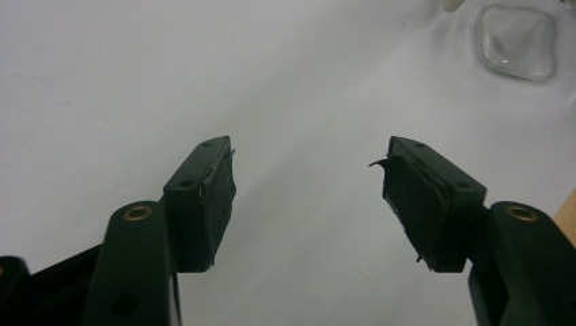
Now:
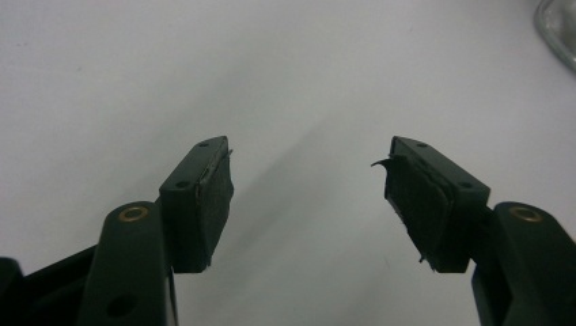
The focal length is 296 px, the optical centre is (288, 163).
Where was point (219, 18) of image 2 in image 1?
[216, 75]
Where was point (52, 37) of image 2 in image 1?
[85, 96]
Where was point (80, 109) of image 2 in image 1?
[106, 152]
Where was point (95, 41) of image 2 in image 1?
[118, 98]
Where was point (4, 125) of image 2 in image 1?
[47, 167]
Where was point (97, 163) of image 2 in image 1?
[118, 195]
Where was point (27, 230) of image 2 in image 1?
[61, 251]
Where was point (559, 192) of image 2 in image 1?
hidden
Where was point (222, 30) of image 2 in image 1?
[219, 84]
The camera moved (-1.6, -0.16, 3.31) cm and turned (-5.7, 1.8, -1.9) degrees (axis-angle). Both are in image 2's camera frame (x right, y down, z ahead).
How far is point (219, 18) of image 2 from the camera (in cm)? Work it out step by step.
In image 1: (216, 75)
Lens distortion: small
Without the rotation = (216, 75) rotated by (5.7, -1.8, 1.9) degrees = (207, 38)
Parallax in y = 38 - 18 = 20 px
Pixels from centre = 38 - 163 = -125 px
Depth = (focal length * move down - pixels from centre * move ahead) / parallax = (296 * (-0.16) - (-125) * 3.31) / 20 = (-47.36 - (-413.75)) / 20 = 366.39 / 20 = 18.3 cm
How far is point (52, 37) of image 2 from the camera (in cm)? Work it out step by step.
In image 1: (85, 96)
Lens distortion: small
Without the rotation = (85, 96) rotated by (5.7, -1.8, 1.9) degrees = (68, 55)
Parallax in y = 55 - 37 = 18 px
Pixels from centre = 55 - 163 = -108 px
Depth = (focal length * move down - pixels from centre * move ahead) / parallax = (296 * (-0.16) - (-108) * 3.31) / 18 = (-47.36 - (-357.48)) / 18 = 310.12 / 18 = 17.2 cm
